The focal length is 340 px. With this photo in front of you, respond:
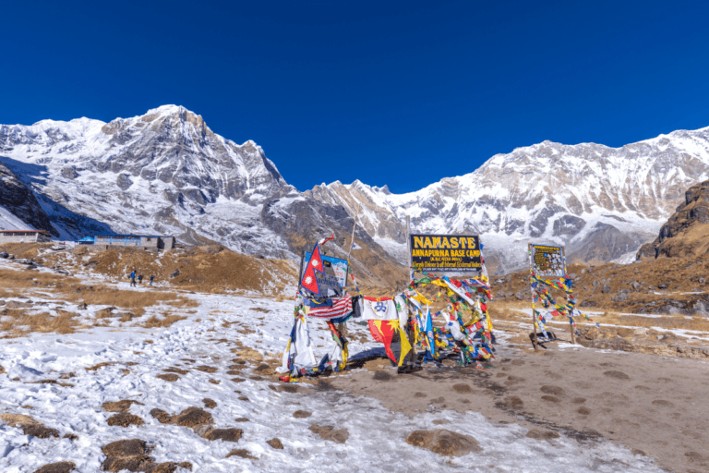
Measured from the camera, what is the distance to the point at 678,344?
46.1 ft

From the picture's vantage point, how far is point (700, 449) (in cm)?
587

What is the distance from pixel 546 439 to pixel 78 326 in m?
15.0

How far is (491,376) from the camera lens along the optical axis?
36.5 ft

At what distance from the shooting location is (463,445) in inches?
236

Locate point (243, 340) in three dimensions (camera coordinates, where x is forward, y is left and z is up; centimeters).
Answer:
(1462, 484, -451)

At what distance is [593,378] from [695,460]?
4946 millimetres

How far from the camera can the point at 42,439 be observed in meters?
4.74

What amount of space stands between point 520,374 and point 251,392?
8.52 meters

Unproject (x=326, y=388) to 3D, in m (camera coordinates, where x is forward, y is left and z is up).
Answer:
(9.87, 0.83, -4.46)

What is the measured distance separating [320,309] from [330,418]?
14.3 ft

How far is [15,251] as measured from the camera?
5091cm

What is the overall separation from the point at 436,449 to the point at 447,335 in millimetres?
7801

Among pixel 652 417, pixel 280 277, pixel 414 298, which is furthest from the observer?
pixel 280 277

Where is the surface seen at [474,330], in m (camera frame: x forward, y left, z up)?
(13.28, -4.72, -3.70)

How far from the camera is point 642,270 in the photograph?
38.9m

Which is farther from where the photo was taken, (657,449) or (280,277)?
(280,277)

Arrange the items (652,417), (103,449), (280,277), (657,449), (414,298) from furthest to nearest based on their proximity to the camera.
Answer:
(280,277) > (414,298) > (652,417) > (657,449) > (103,449)

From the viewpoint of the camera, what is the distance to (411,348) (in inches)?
467

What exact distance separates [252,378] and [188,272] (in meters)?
49.5

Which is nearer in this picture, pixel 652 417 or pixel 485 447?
pixel 485 447

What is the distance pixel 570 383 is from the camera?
32.2 feet

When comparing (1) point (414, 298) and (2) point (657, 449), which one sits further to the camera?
(1) point (414, 298)
